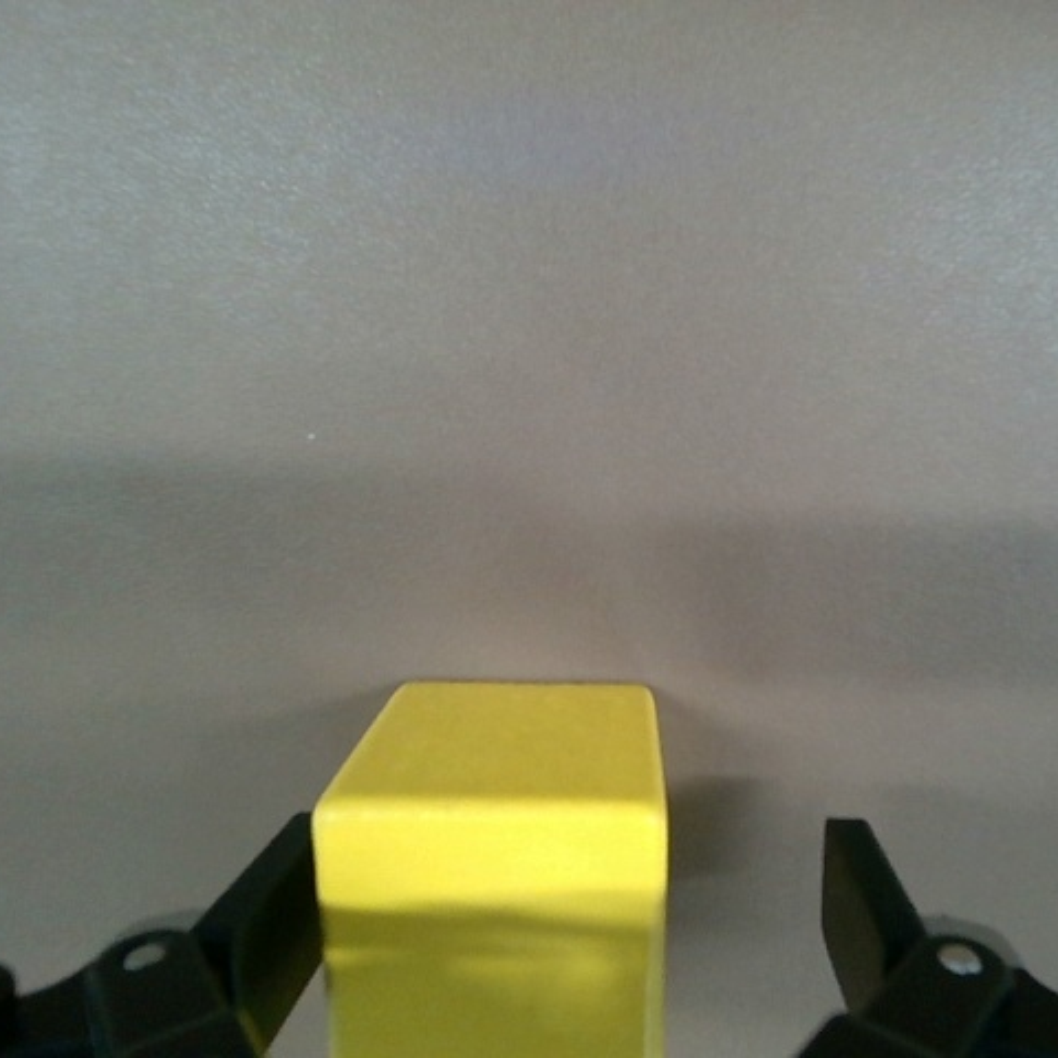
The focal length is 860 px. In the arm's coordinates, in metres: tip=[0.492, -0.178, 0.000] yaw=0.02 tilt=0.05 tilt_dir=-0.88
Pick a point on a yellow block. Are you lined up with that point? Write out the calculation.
Yellow block: at (492, 825)
Where the gripper would land: (590, 842)
Gap right in the picture ≈ -0.013 m
Gap up in the picture ≈ 0.024 m
Picture right, in the arm's axes = (cos(yaw), sin(yaw)) = (cos(0.02), sin(0.02)) = (1.000, 0.020)
Picture up, in the arm's axes = (-sin(yaw), cos(yaw)) = (-0.020, 1.000)
Move = gap right × picture right + gap up × picture up = -0.013 × (1.000, 0.020) + 0.024 × (-0.020, 1.000) = (-0.013, 0.024) m
Target = tip + move = (0.492, -0.178) + (-0.013, 0.024) = (0.479, -0.154) m
Distance to move = √((-0.013)² + 0.024²) = 0.027 m
Lined up (within 0.02 m)? 0.027 ≥ 0.02, so no
